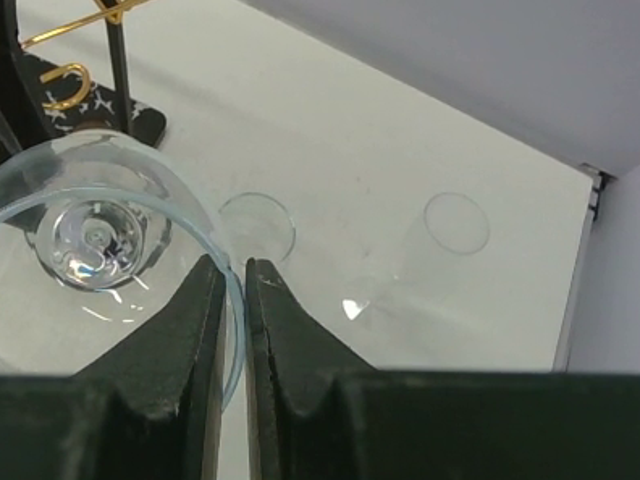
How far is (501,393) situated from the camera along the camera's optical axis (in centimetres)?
3.5

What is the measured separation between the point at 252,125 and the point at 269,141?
0.090ft

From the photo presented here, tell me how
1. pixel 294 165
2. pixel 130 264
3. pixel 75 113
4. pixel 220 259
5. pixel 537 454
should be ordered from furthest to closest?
1. pixel 294 165
2. pixel 75 113
3. pixel 130 264
4. pixel 220 259
5. pixel 537 454

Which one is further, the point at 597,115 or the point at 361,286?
the point at 597,115

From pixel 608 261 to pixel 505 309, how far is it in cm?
15.6

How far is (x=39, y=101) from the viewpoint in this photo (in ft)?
0.95

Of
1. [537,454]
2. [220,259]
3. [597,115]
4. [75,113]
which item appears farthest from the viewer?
[597,115]

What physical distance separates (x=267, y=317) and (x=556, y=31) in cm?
70.4

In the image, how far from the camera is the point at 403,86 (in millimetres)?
823

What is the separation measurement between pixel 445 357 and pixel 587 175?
338mm

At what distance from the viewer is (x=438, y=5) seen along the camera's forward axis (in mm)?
731

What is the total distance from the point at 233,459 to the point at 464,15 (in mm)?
537

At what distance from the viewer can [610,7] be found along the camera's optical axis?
0.66 metres

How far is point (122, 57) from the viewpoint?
507mm

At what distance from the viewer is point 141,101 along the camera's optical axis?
0.71m

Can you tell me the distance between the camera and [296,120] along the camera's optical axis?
75.9 cm

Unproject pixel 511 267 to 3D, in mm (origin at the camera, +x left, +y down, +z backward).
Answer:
(-217, 30, -761)

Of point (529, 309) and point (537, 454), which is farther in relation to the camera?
point (529, 309)

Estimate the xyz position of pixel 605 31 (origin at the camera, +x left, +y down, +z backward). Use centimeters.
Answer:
(-29.9, -22.1, -68.8)

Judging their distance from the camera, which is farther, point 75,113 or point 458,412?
point 75,113

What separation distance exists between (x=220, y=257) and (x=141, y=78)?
643 millimetres

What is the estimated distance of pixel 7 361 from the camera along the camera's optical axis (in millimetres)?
155

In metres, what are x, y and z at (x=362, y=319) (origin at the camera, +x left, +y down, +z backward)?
(-0.043, 0.082, -0.686)
